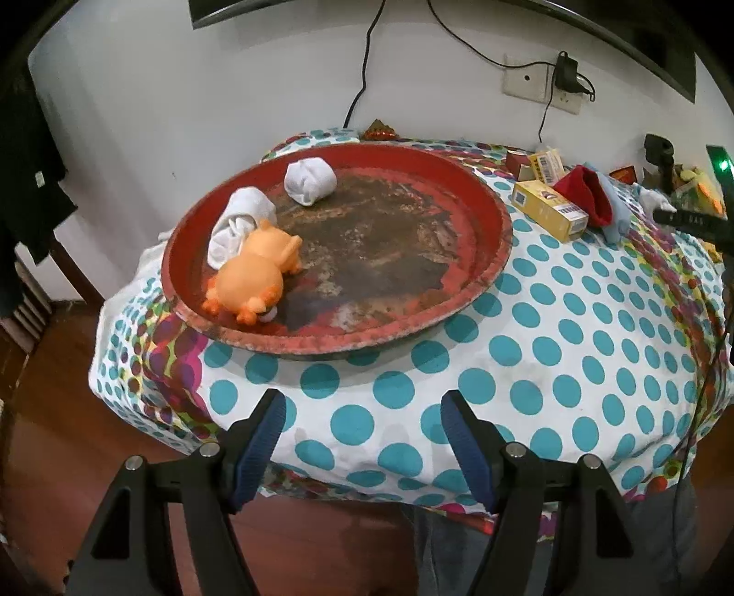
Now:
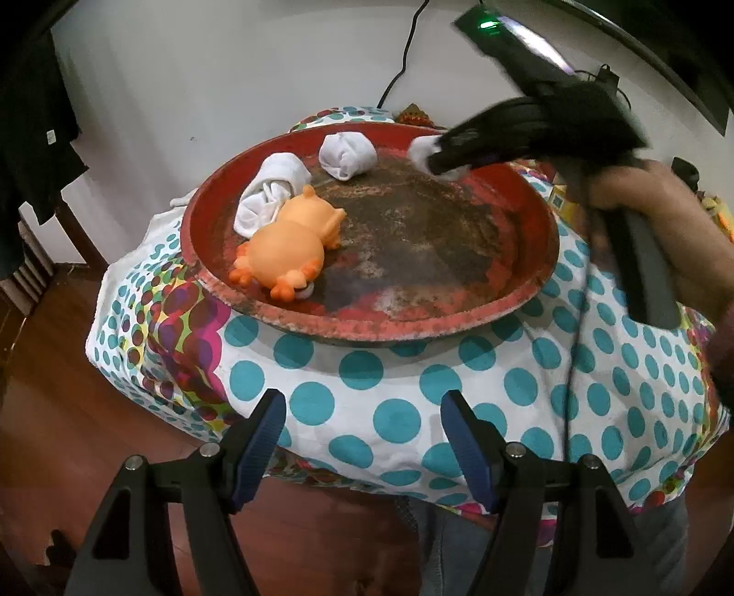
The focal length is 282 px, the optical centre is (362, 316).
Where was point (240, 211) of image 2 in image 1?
[211, 246]
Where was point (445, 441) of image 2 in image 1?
[398, 442]
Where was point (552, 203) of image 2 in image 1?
[514, 201]
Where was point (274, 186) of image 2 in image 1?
[238, 221]
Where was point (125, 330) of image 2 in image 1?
[124, 362]
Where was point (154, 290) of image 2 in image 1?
[148, 322]
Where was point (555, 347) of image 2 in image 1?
[514, 344]
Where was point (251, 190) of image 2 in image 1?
[219, 225]
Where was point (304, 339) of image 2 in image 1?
[270, 357]
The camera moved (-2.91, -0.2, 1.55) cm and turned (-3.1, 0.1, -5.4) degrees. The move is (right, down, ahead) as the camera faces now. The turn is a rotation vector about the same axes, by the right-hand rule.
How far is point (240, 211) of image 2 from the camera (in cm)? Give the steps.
In image 1: (211, 246)
Lens distortion: too large to triangulate
Depth ≈ 19.2 cm
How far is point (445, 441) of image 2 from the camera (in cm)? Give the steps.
In image 1: (398, 442)
Lens distortion: too large to triangulate
Depth ≈ 13.0 cm
